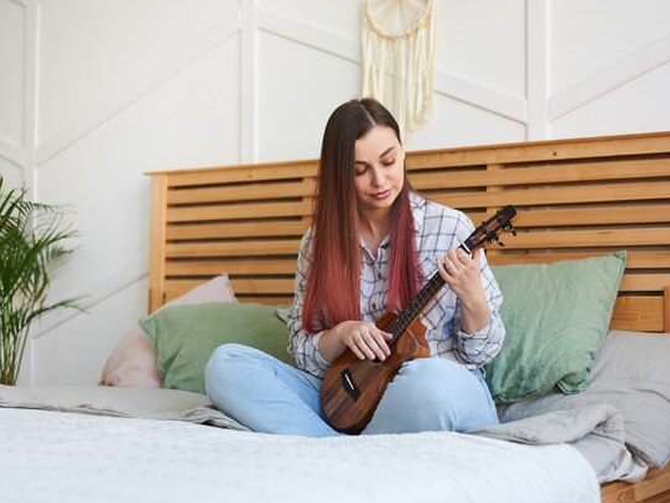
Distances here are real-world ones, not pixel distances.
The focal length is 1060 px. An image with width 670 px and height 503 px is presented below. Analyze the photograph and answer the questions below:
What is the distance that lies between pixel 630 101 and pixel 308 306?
117 cm

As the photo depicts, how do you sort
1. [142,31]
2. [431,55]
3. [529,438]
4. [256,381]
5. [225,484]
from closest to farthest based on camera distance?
[225,484]
[529,438]
[256,381]
[431,55]
[142,31]

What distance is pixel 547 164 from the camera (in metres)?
3.10

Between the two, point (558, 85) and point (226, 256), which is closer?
point (558, 85)

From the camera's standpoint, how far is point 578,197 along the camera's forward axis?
3023 mm

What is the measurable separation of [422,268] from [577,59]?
1.01m

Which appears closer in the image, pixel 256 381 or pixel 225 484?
pixel 225 484

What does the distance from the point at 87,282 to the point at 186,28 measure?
107 cm

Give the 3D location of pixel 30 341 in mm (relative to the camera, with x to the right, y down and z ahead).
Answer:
(-1255, 370, 4395)

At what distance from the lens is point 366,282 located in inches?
102

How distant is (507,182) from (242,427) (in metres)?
1.25

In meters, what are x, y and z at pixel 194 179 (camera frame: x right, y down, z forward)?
(-0.51, -0.26, 3.84)

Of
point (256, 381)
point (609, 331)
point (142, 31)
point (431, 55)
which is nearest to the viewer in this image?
point (256, 381)

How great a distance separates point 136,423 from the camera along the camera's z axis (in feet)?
7.29

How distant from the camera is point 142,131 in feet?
13.5

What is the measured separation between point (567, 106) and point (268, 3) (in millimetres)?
1216

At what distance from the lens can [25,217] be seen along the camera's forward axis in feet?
14.1

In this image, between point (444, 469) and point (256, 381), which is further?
point (256, 381)

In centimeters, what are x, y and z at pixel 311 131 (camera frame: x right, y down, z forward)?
(-8, -42, 368)

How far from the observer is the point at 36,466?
1604 millimetres

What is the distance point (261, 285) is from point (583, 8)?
4.56 feet

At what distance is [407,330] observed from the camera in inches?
92.4

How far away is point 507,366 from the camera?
103 inches
